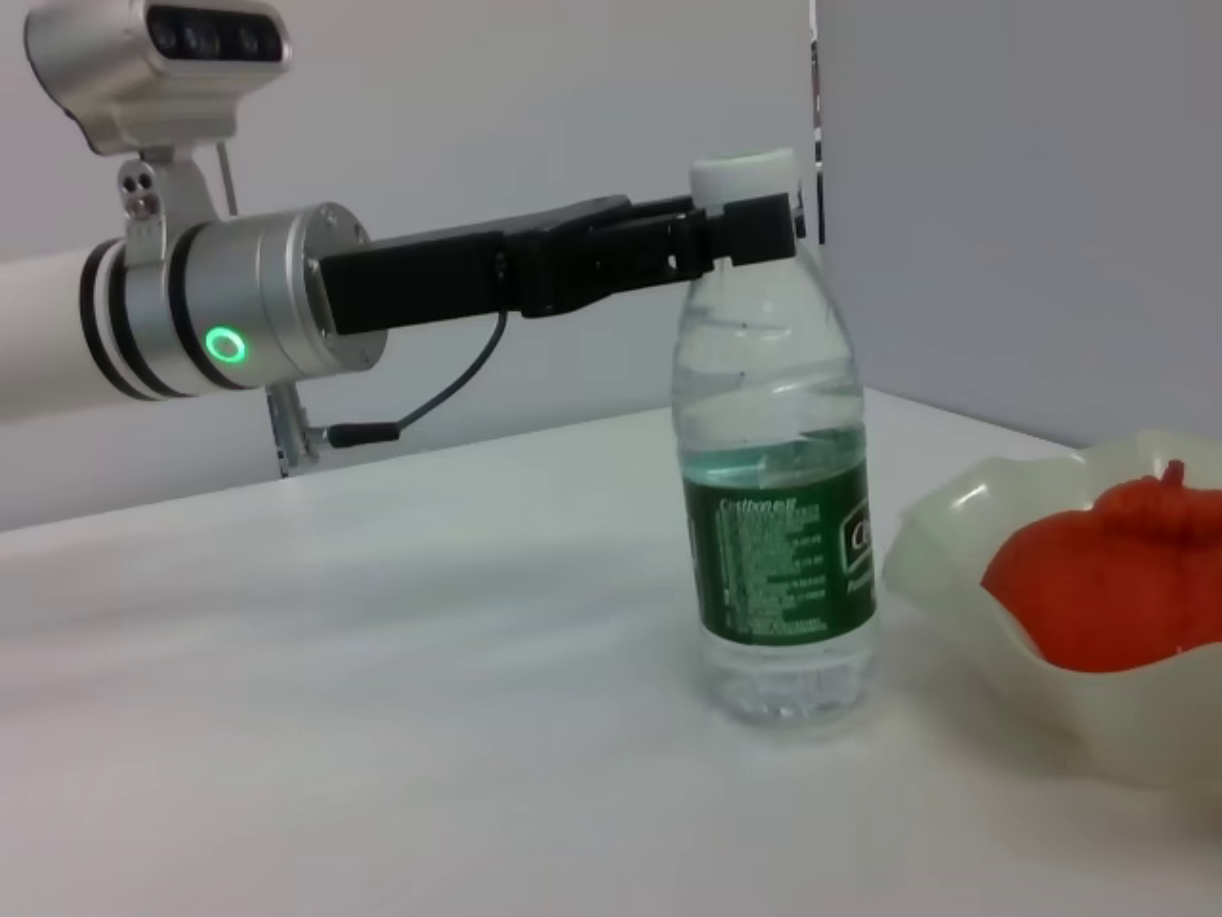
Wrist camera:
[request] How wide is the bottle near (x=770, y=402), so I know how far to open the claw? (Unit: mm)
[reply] 56 millimetres or so.
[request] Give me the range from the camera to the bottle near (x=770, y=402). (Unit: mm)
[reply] Maybe 348 millimetres.
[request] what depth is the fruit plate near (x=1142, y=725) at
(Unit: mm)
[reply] Depth: 322 millimetres.
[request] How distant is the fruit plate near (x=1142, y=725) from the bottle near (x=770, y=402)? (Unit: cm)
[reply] About 13.6 centimetres.
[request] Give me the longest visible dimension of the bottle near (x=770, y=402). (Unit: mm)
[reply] I make the bottle near (x=770, y=402) about 147 millimetres.
